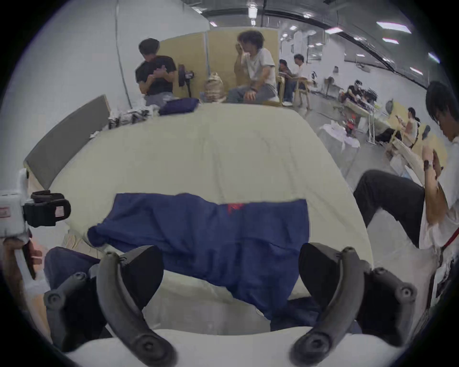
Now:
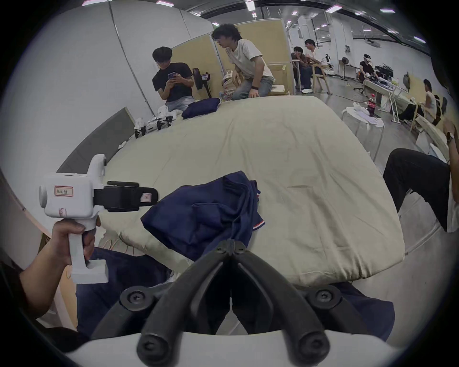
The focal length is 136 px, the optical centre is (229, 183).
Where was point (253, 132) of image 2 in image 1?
[227, 140]
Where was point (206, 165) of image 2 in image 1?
[175, 169]
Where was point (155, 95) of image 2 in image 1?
[135, 87]
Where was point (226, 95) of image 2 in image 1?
[206, 97]
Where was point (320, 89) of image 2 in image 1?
[301, 104]
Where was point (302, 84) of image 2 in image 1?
[284, 97]
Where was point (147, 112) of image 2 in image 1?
[125, 103]
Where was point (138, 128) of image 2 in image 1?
[112, 119]
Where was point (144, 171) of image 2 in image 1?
[111, 168]
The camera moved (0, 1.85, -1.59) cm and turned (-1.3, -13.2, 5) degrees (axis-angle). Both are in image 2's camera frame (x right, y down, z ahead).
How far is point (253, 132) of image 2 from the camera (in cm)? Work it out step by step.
In image 1: (227, 140)
Lens distortion: small
Corrected for the turn = (227, 140) rotated by (1.3, 13.2, -5) degrees = (255, 135)
Shift in y = 135 - 132 = 3 px, too small to triangulate
Depth by eye ≈ 56.1 cm
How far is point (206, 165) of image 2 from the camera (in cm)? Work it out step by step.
In image 1: (175, 169)
Lens distortion: small
Corrected for the turn = (175, 169) rotated by (1.3, 13.2, -5) degrees = (208, 170)
Shift in y = 170 - 165 = 5 px, too small to triangulate
Depth by eye ≈ 48.9 cm
